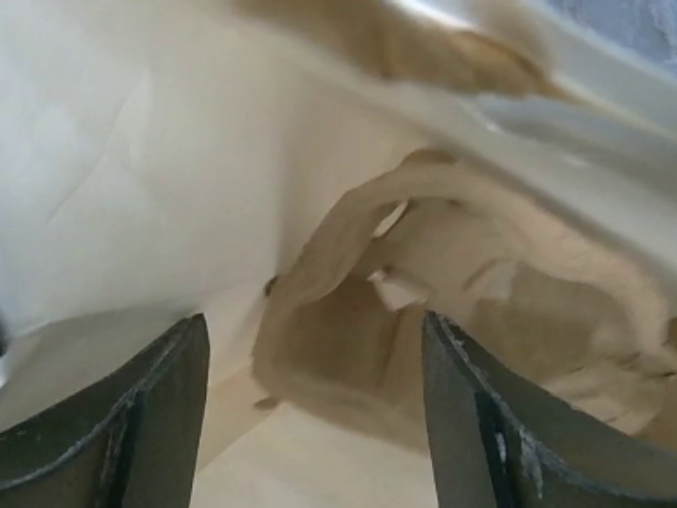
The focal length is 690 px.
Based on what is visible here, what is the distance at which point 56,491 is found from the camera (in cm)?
6.5

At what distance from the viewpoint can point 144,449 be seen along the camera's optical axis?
94 mm

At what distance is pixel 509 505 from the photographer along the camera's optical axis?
8.4 cm

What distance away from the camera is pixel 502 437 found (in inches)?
3.48

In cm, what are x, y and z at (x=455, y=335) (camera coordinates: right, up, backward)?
(2.2, -1.5, -12.7)

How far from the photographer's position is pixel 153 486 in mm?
99

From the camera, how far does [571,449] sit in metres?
0.078

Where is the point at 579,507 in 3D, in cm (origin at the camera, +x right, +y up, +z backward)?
(2.1, -2.2, -6.1)

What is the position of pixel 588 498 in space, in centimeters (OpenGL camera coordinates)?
(2.1, -2.1, -5.9)

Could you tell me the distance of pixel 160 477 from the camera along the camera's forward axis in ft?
0.341

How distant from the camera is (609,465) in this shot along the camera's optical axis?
0.072m

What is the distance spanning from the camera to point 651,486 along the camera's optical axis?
0.062 meters
